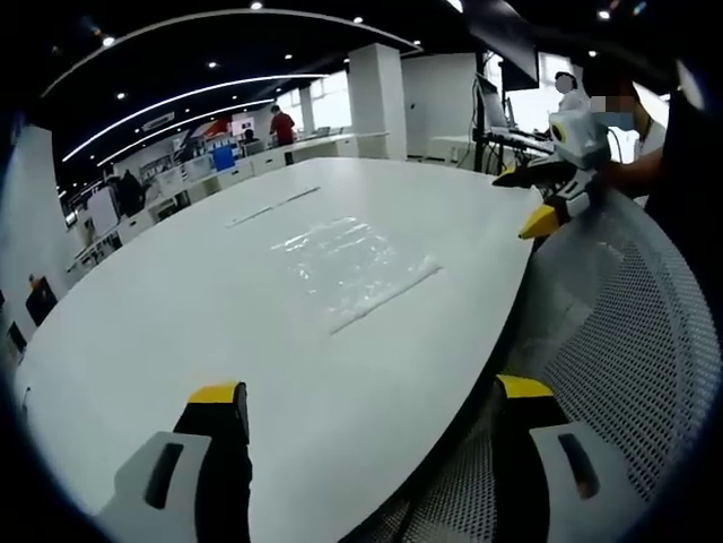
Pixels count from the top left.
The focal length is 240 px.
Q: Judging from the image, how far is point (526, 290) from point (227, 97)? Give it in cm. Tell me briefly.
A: The distance from point (526, 290) to point (227, 97) is 671.2 cm.
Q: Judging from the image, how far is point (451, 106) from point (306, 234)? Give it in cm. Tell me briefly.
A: The distance from point (451, 106) to point (306, 234) is 475.9 cm.
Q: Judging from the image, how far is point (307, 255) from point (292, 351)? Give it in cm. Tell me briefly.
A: The distance from point (307, 255) to point (292, 351) is 18.3 cm.
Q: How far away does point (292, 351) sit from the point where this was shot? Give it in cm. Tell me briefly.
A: From the viewpoint of this photo, point (292, 351) is 22.3 cm away.
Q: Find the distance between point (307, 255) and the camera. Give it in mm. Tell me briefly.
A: The camera sees point (307, 255) at a depth of 371 mm.
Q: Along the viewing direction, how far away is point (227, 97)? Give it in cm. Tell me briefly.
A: Looking through the camera, point (227, 97) is about 390.3 cm away.
